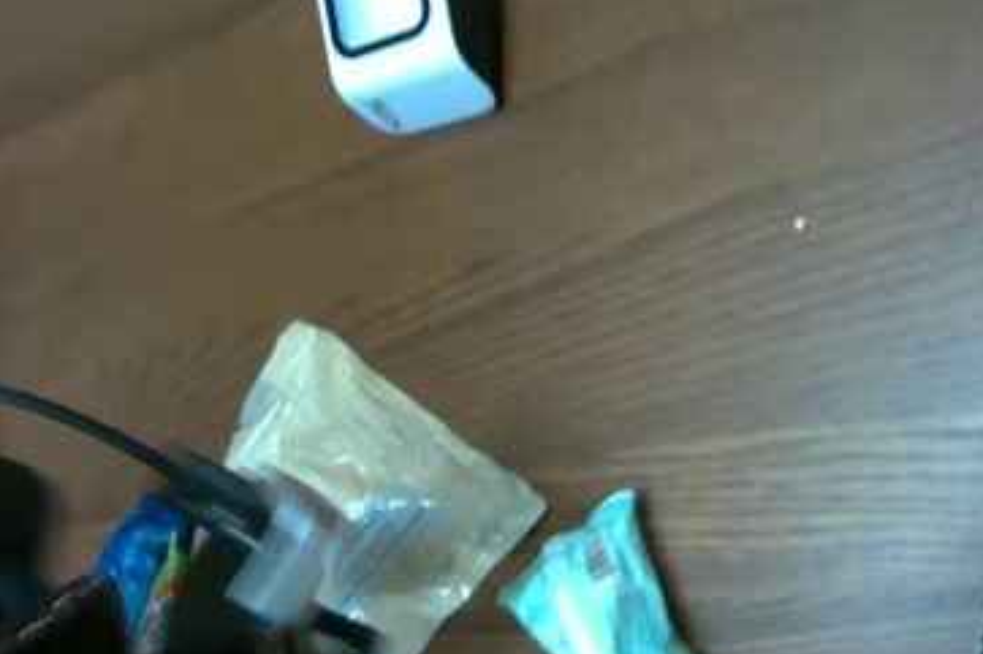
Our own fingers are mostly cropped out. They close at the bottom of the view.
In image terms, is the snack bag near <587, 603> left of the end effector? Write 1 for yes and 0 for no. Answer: 0
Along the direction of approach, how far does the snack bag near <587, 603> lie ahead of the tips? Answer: 23.5 cm
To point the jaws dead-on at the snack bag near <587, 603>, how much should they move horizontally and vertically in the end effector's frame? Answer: 1.5 cm right, 22.1 cm down
